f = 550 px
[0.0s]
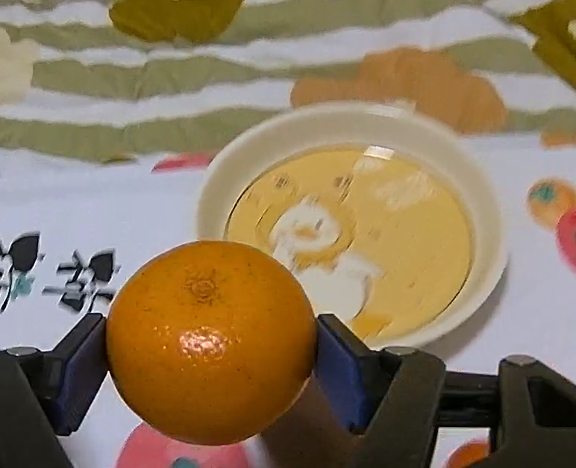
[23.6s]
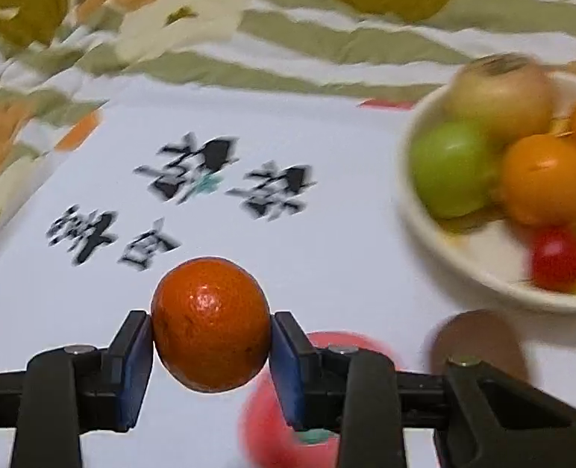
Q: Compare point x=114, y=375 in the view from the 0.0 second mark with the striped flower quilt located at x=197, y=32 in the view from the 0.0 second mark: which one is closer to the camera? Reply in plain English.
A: Point x=114, y=375 in the view from the 0.0 second mark sits closer.
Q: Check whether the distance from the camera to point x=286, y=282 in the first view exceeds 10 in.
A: no
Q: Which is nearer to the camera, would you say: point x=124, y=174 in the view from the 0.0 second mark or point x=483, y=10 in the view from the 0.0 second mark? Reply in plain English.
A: Point x=124, y=174 in the view from the 0.0 second mark is the nearer one.
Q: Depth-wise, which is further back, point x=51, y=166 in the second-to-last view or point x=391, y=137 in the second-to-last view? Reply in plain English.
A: Point x=51, y=166 in the second-to-last view.
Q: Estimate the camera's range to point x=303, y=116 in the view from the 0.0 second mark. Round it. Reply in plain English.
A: The depth is 16 in.
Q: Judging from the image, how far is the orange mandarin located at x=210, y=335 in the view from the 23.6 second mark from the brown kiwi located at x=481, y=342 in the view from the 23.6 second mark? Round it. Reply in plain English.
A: They're about 6 in apart.
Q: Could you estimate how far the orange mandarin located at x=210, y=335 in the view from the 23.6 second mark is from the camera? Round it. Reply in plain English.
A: The camera is 5 in from the orange mandarin located at x=210, y=335 in the view from the 23.6 second mark.
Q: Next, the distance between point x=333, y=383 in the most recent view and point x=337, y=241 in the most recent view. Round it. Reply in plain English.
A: I'd say 9 in.
